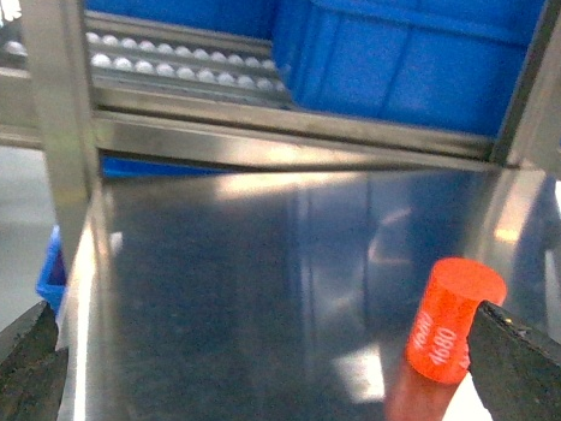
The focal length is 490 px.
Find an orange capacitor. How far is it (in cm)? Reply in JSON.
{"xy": [460, 283], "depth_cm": 33.2}
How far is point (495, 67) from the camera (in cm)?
70.0
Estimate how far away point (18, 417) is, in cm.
7.9
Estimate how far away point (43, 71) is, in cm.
55.9
